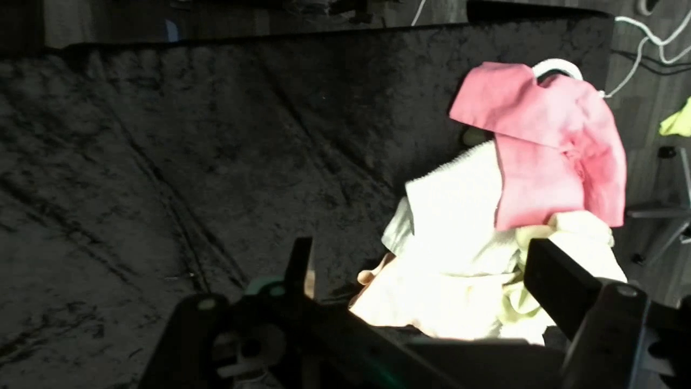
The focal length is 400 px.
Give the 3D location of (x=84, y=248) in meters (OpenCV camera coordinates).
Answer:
(-0.273, 0.054, 0.415)

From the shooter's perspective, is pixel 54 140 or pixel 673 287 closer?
pixel 54 140

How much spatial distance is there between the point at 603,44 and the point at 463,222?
1.138ft

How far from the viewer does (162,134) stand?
40.5 cm

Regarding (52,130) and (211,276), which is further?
(211,276)

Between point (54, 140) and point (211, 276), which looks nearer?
point (54, 140)

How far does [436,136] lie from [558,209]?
17.1 centimetres

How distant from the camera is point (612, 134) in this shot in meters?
0.537

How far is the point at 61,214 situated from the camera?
0.396 m

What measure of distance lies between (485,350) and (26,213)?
0.451 metres

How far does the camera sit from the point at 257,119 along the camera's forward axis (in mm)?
433

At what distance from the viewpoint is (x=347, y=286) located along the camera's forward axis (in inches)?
21.44

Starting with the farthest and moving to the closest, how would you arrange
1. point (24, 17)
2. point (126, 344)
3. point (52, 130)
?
1. point (24, 17)
2. point (126, 344)
3. point (52, 130)

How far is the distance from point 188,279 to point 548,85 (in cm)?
48.4

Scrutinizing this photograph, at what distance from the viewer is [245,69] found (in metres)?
0.411

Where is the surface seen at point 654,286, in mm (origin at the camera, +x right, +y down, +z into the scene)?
(1910, 558, 2457)

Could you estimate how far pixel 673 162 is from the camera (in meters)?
2.167

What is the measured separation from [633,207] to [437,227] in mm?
2248

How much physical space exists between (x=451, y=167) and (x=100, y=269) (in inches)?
16.19

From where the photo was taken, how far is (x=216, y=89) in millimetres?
408

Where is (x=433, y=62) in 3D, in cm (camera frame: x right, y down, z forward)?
(10.7, -16.2, 48.0)

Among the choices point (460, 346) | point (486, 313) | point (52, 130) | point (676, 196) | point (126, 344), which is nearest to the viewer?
point (460, 346)

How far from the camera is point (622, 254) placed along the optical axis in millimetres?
2276
